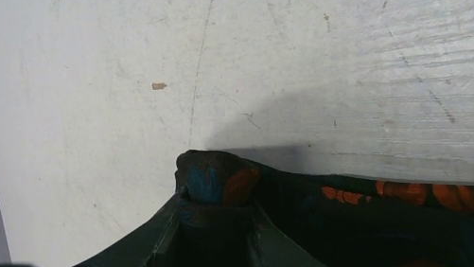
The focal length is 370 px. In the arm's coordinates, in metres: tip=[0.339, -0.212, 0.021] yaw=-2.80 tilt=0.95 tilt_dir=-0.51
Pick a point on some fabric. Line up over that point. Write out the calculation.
Fabric: pixel (356, 224)
Where the gripper would land: (241, 193)
Offset right in the image ≈ 0.056 m
Offset up in the image ≈ 0.006 m, ignoring height (the point only appears below the landing spot because of the viewpoint)
Image right, in the arm's axes = (cos(yaw), sin(yaw)) = (cos(-2.80), sin(-2.80)) = (-0.942, -0.335)
Image up, in the arm's axes = (-sin(yaw), cos(yaw)) = (0.335, -0.942)
Move = offset right × image right + offset up × image up = 0.056 × (-0.942, -0.335) + 0.006 × (0.335, -0.942) = (-0.051, -0.024) m
Goal = tip + move = (0.339, -0.212) + (-0.051, -0.024) = (0.288, -0.236) m
Distance to move = √((-0.051)² + (-0.024)²) = 0.056 m
Lined up to begin with (within 0.02 m)? 0.056 ≥ 0.02, so no
